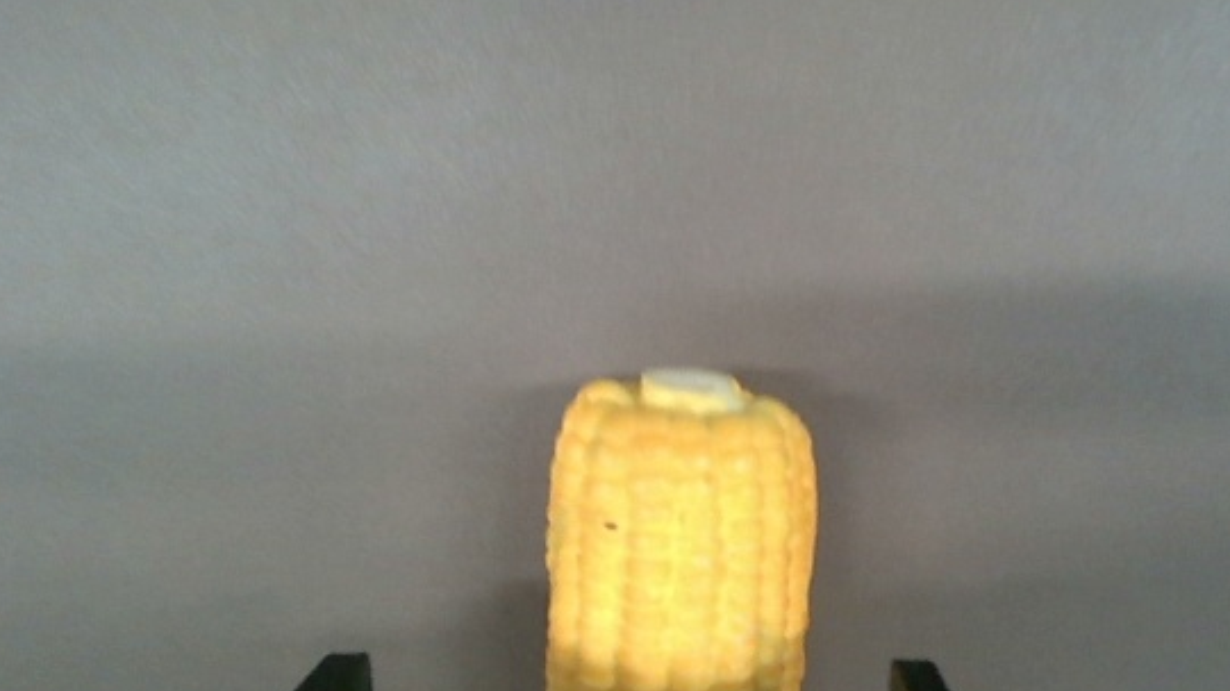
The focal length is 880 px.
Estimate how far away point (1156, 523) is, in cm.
19.1
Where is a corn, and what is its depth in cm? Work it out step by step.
Location: (683, 483)
Edges: (549, 635), (804, 639)
Span in pixels = sqrt((804 - 549)^2 + (639 - 635)^2) = 255 px
Physical span ≈ 4.7 cm
Depth = focal length * physical span / span in pixels = 880 * 4.7 / 255 = 16.2 cm
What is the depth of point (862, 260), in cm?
18.4
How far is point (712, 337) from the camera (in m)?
0.187
